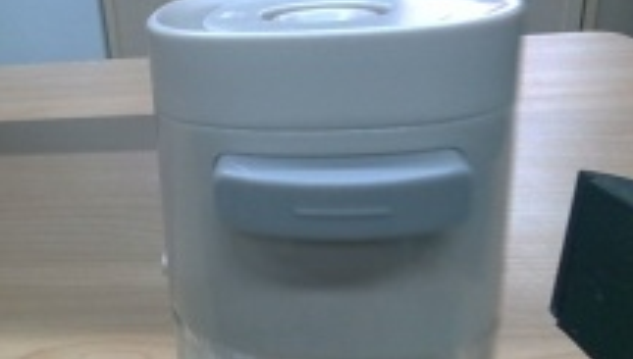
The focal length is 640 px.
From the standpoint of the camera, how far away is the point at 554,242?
289 millimetres

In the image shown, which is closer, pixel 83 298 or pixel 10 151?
pixel 83 298

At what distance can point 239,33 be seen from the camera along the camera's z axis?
0.314 ft

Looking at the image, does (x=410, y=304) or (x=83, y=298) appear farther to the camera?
(x=83, y=298)

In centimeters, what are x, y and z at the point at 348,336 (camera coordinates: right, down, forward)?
(0.5, 2.5, 10.6)

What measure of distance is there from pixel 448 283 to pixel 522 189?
0.795 feet

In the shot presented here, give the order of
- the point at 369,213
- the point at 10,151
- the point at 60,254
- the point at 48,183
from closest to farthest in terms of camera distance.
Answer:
the point at 369,213 → the point at 60,254 → the point at 48,183 → the point at 10,151

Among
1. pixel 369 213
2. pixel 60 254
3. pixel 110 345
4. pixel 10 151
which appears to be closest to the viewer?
pixel 369 213

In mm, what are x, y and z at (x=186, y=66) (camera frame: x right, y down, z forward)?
(-21, -18, 101)

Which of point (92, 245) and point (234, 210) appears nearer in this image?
point (234, 210)

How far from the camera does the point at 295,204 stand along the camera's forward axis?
9.6 cm

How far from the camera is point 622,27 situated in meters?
1.69

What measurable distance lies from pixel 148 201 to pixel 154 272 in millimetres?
70

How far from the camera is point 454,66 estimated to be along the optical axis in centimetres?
9.8

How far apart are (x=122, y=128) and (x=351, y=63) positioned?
1.214 ft

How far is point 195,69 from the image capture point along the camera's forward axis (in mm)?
101

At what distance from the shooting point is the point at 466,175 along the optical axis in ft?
0.32

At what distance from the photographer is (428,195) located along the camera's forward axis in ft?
0.32

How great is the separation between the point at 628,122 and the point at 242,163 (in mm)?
384

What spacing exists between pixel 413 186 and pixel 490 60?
0.02 meters

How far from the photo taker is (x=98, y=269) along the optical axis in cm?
26.7

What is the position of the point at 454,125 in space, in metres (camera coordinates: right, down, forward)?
(0.020, -0.008, 0.100)
